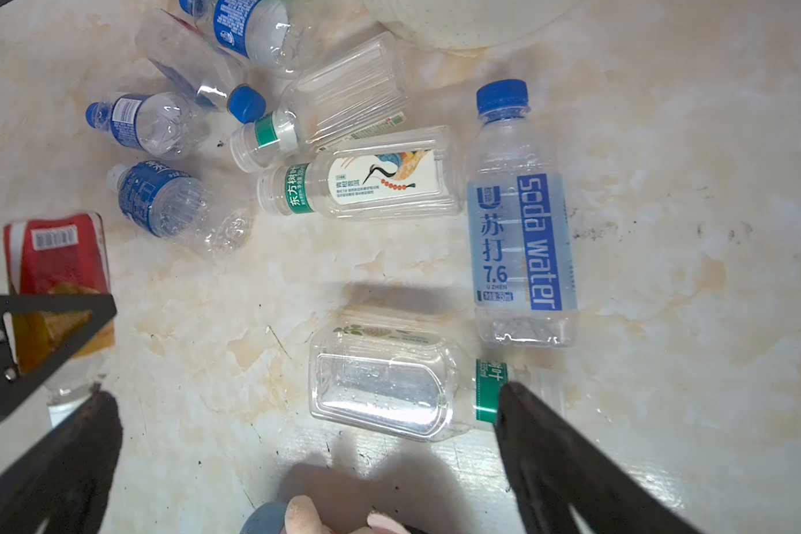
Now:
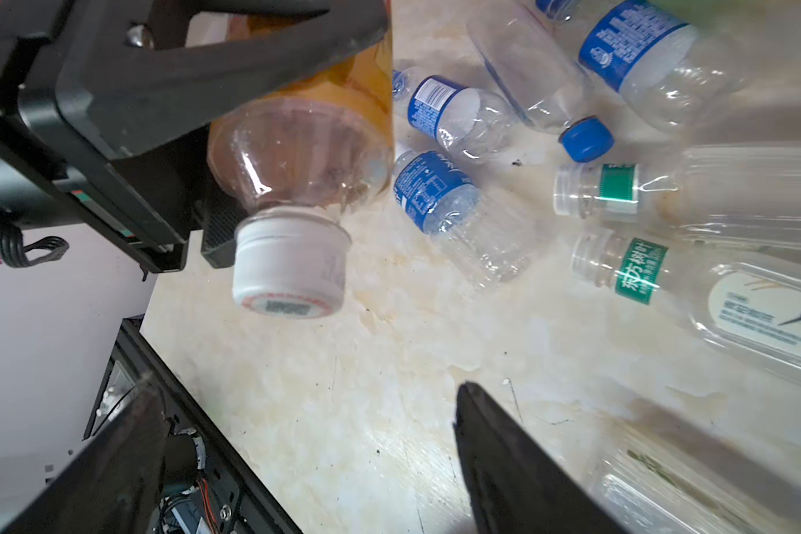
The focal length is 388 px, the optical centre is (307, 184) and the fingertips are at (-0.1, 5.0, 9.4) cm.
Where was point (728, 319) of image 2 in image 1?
[341, 195]
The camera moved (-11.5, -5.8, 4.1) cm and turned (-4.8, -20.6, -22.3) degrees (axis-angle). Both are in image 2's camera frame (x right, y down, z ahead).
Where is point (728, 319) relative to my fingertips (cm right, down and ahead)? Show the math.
Match in image 1: (341, 195)
Lens distortion: small
Corrected for the turn = (341, 195) rotated by (4.8, 20.6, 22.3) degrees = (488, 205)
Disparity in x = 488 - 728 = -240 px
Pixels from centre = 488 - 307 = 181 px
Depth = (focal length · move right - pixels from centre · move ahead) / disparity = (388 · (-11.5) - 181 · 4.1) / (-240) = (-4462 - 742.1) / (-240) = -5204.1 / (-240) = 21.7 cm
Right of the camera ≈ 23.6 cm
Down from the camera ≈ 7.1 cm
Offset = (right, down, depth) - fingertips = (23.6, 7.1, 21.7) - (-0.1, 5.0, 9.4) = (23.7, 2.1, 12.3) cm
If I closed now, would that point be between the fingertips? no
